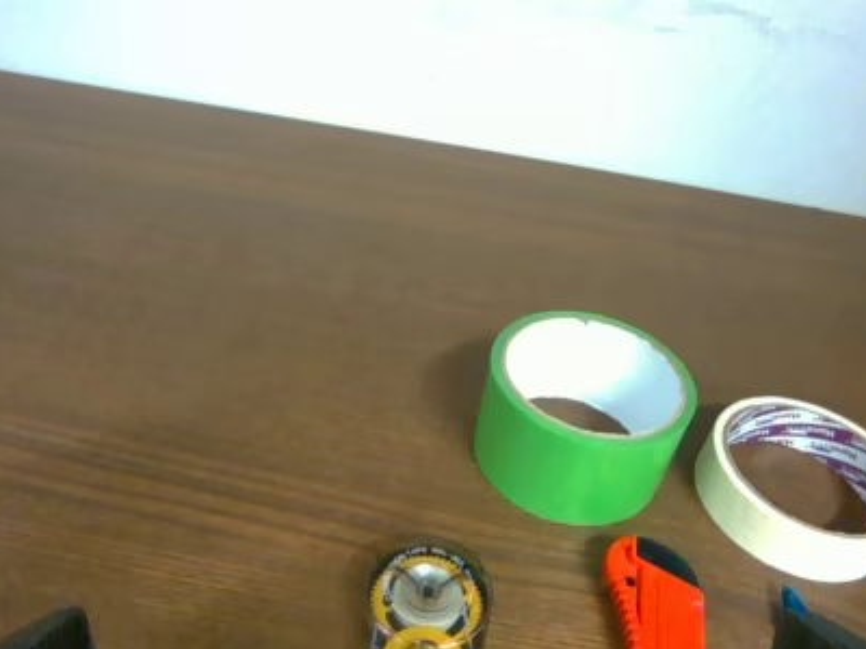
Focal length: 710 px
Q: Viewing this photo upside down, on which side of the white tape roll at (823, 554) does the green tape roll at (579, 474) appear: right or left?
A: Right
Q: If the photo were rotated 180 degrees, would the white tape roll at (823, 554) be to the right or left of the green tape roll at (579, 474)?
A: Left
